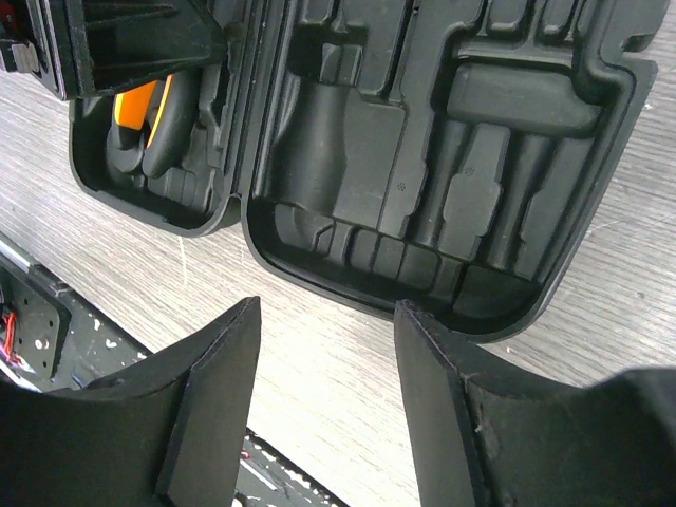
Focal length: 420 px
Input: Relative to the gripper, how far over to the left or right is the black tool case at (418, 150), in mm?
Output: 37 mm to the right.
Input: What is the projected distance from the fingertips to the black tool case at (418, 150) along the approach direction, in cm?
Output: 5.8 cm.
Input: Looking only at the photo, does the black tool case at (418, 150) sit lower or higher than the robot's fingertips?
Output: Higher.
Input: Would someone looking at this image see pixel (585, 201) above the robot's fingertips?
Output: Yes.
